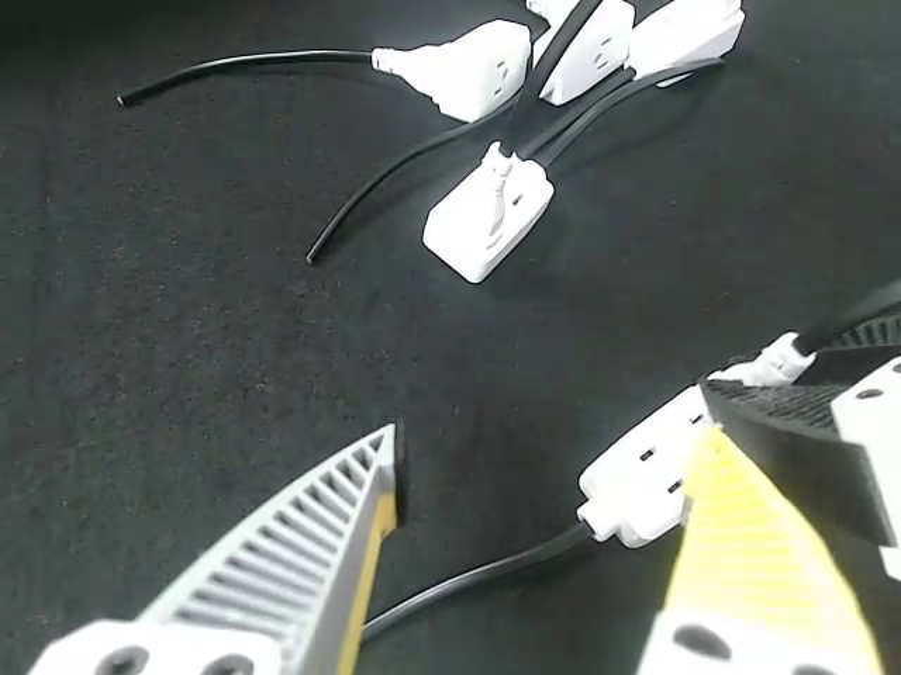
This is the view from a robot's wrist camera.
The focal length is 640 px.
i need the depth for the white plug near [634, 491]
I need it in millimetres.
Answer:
190 millimetres.
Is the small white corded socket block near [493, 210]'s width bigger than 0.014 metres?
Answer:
Yes.
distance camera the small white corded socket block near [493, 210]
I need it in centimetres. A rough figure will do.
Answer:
23 centimetres.
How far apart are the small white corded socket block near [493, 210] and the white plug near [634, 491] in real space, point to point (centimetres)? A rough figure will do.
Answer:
10 centimetres.
